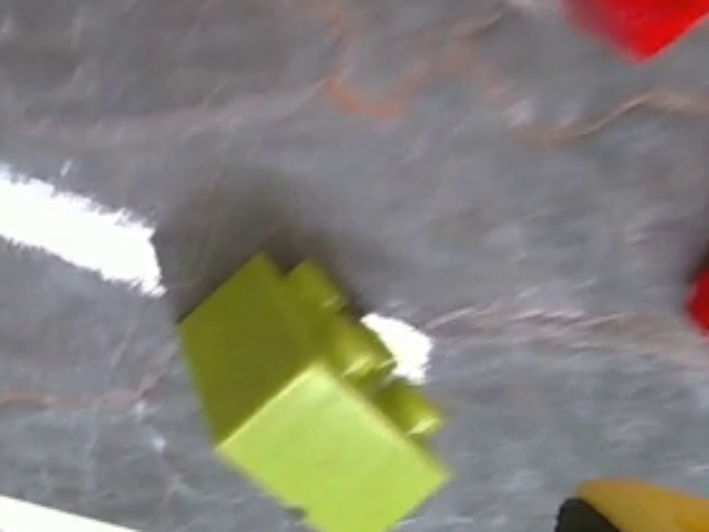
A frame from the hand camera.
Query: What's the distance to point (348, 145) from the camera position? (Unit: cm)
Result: roughly 16 centimeters
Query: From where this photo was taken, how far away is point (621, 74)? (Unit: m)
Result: roughly 0.17 meters
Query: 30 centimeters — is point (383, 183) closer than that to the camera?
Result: yep
